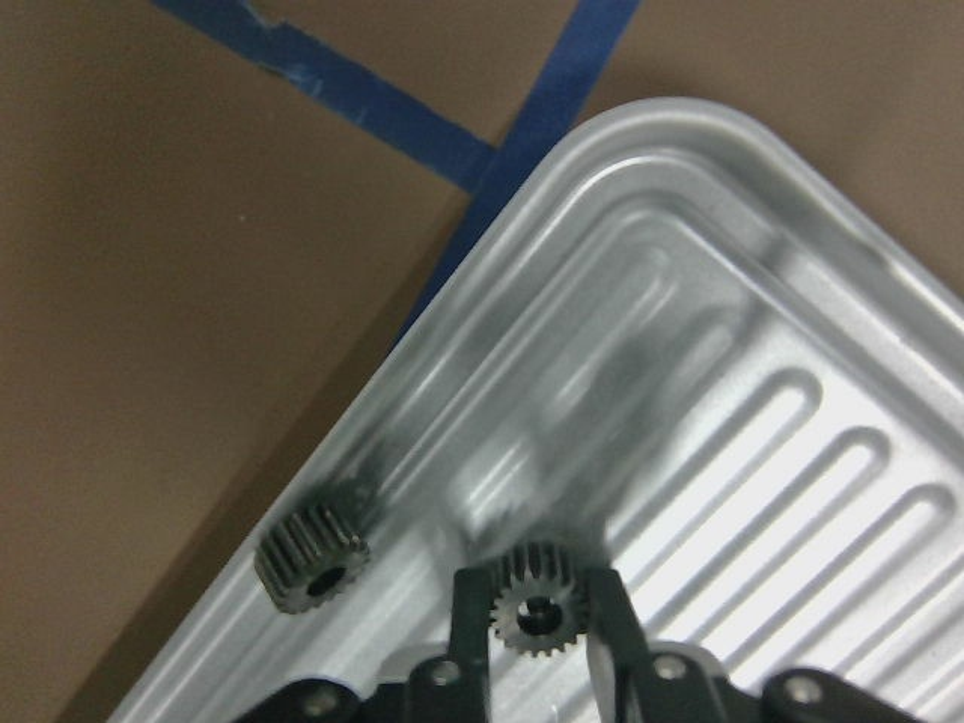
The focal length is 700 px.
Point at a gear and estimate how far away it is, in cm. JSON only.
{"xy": [312, 553], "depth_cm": 14.3}
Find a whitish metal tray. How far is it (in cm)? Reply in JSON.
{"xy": [684, 365], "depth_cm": 14.4}
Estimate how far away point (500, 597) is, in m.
0.146
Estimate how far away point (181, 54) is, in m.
0.135
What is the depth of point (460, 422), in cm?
15.0
